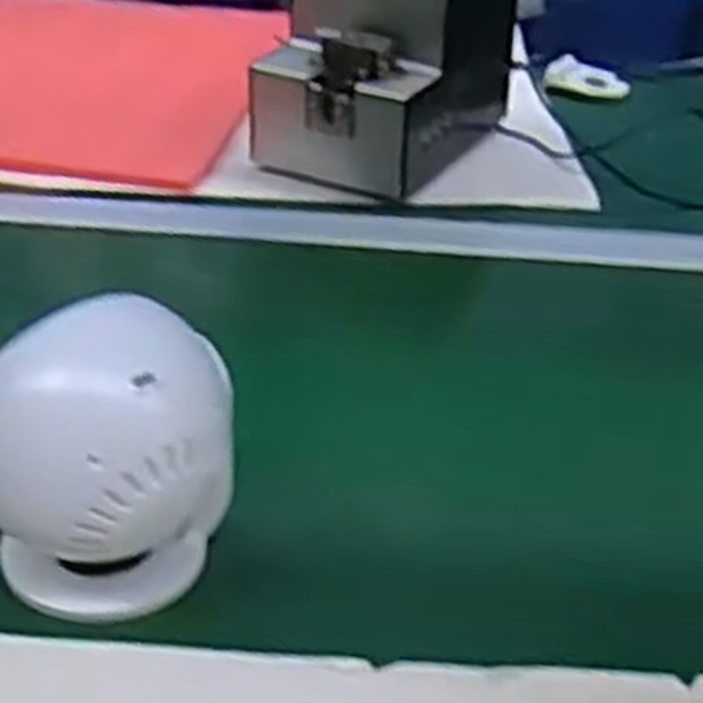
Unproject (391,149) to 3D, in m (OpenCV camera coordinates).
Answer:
(0.027, -0.137, 0.847)

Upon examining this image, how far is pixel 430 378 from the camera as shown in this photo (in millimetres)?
1263

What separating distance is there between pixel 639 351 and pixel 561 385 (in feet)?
0.265

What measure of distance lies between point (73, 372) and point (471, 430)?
81.5cm

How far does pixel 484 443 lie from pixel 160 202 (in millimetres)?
511

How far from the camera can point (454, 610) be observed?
1223 mm

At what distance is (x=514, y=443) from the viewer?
1238mm

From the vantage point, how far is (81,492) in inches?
18.39

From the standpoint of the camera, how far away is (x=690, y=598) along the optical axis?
1.132 m

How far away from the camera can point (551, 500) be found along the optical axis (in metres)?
1.220

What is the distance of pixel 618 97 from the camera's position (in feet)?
3.566

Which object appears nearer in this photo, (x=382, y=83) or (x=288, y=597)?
(x=382, y=83)

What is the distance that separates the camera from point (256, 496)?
4.197 ft

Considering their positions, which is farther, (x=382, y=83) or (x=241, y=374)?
(x=241, y=374)

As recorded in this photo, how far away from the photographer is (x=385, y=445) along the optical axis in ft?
4.173

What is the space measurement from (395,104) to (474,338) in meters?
0.446

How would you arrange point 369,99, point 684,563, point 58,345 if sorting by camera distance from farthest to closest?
point 684,563 → point 369,99 → point 58,345

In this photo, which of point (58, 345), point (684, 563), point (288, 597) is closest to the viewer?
point (58, 345)

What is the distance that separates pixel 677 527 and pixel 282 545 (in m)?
0.385

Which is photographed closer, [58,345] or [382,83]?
[58,345]

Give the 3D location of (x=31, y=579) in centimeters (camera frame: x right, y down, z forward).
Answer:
(-13.4, 9.6, 52.6)

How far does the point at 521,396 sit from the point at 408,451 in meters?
0.126

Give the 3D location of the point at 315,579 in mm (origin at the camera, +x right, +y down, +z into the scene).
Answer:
(-36, 227, 1260)
